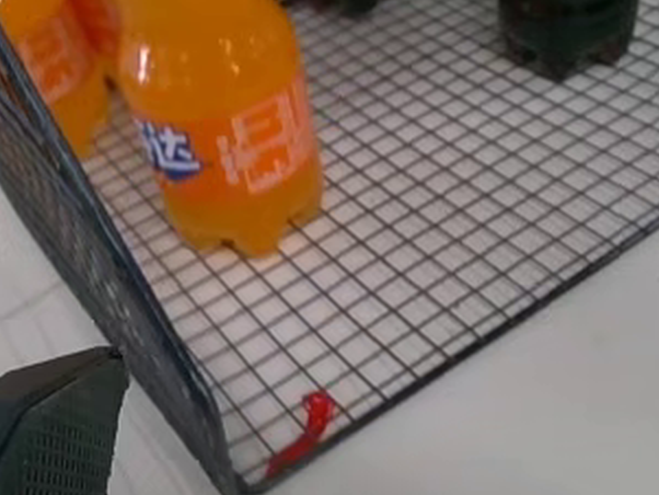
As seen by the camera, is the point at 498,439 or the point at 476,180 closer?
the point at 498,439

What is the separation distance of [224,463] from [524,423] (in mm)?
86

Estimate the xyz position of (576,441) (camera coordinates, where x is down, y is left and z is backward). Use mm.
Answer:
(54, -69, -238)

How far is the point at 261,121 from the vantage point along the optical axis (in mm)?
297

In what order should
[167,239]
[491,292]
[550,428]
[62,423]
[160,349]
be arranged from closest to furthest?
[62,423]
[160,349]
[550,428]
[491,292]
[167,239]

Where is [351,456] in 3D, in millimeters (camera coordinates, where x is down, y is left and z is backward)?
(61, -6, -248)

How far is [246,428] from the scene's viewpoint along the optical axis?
26.4 centimetres

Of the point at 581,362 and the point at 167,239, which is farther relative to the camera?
the point at 167,239

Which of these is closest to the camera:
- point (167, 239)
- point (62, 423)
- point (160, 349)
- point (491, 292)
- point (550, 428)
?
point (62, 423)

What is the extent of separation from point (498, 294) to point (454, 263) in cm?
2.2

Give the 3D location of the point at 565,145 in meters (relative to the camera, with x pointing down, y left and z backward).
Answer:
(-0.040, -0.094, -0.343)

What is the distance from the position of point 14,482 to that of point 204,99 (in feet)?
0.738

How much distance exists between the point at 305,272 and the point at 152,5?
0.106 metres

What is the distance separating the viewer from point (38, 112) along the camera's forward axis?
0.180 metres

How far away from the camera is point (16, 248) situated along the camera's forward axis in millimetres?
352

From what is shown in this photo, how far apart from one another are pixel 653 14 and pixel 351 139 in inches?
6.34

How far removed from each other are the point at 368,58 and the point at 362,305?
0.542ft

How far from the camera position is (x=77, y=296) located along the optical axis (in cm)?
32.3

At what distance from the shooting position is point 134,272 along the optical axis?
0.611ft

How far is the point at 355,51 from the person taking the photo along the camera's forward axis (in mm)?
424

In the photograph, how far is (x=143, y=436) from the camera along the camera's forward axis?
0.876 feet

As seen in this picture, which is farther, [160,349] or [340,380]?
[340,380]

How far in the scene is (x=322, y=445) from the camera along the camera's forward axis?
0.253m
